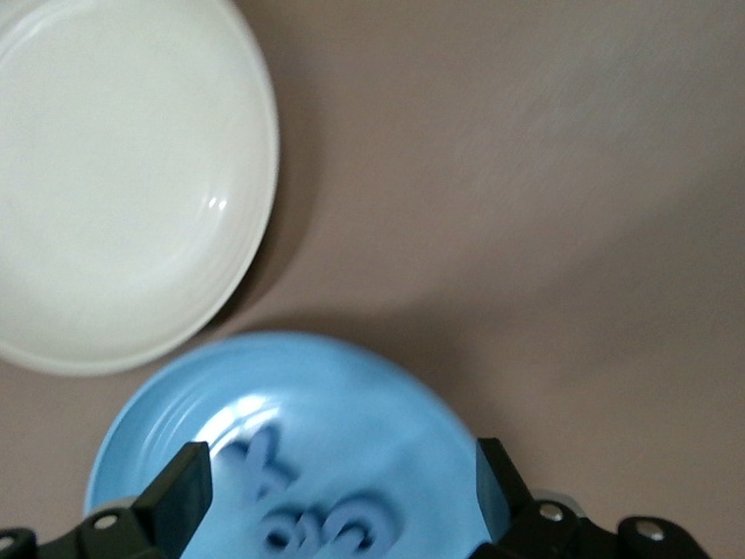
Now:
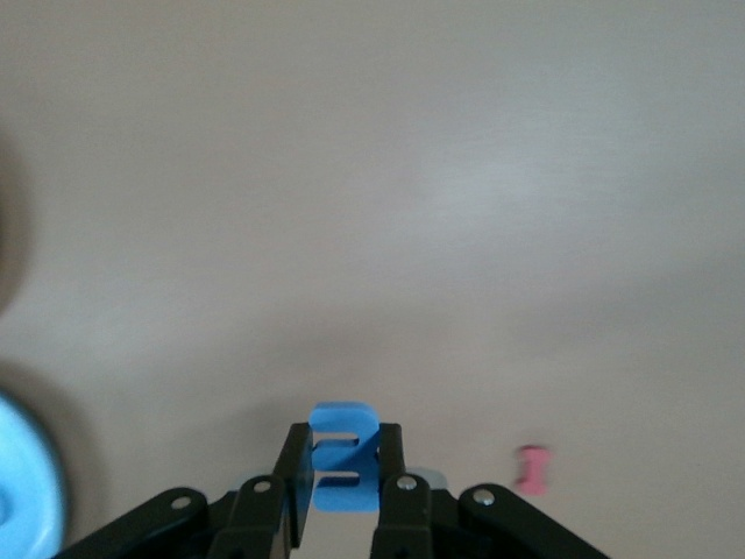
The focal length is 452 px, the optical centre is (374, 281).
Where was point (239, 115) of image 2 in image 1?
out of view
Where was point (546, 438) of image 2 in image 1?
out of view
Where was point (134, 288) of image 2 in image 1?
[597, 60]
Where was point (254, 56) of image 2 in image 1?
out of view
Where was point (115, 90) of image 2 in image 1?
out of view
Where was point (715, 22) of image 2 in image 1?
out of view
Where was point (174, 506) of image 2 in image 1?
on the gripper
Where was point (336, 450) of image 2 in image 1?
moved
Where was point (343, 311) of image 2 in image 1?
out of view
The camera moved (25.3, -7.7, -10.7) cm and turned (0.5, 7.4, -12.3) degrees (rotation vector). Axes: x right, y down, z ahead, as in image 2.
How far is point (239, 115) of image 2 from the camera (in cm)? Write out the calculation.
Same point in image 1: out of view, so can't triangulate
Estimated depth ≈ 30.0 cm
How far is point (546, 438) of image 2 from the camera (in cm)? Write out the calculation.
Same point in image 1: out of view, so can't triangulate
Estimated depth ≈ 30.4 cm
